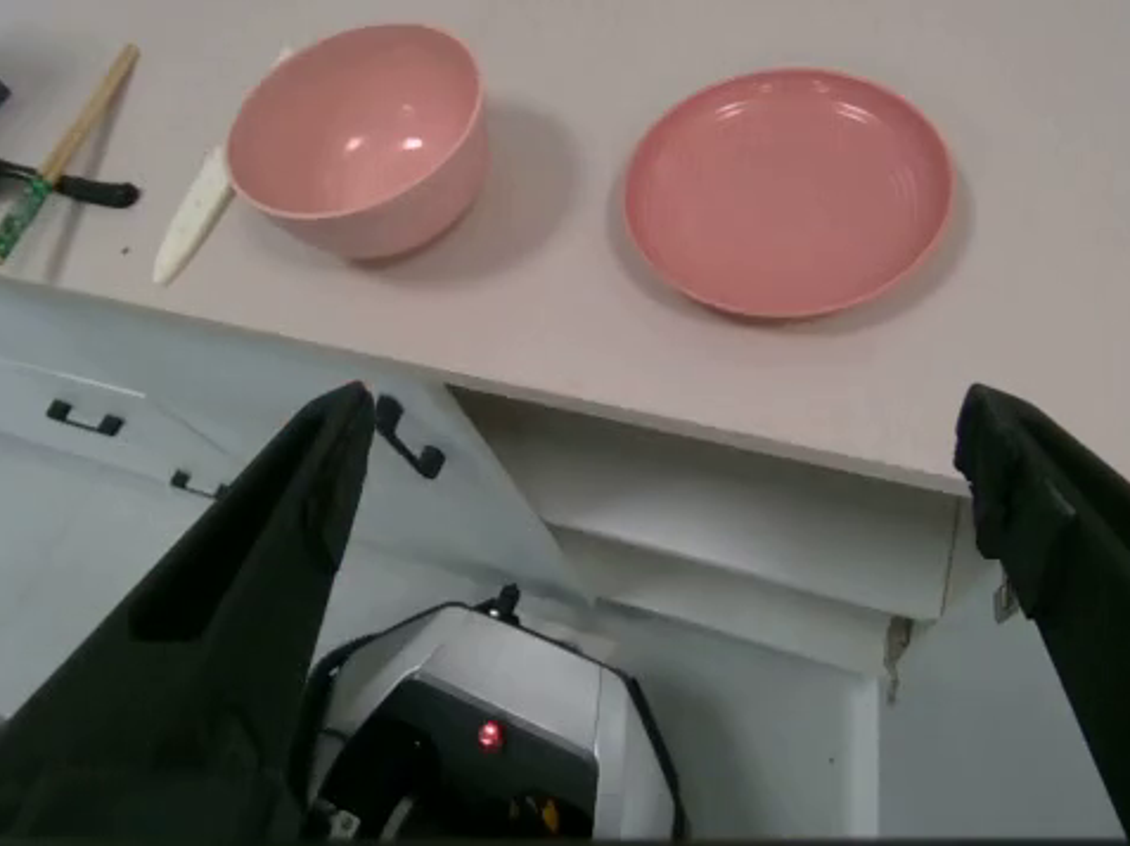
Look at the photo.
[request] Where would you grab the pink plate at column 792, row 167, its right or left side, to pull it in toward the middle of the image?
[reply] left
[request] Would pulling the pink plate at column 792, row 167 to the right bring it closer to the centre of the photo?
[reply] no
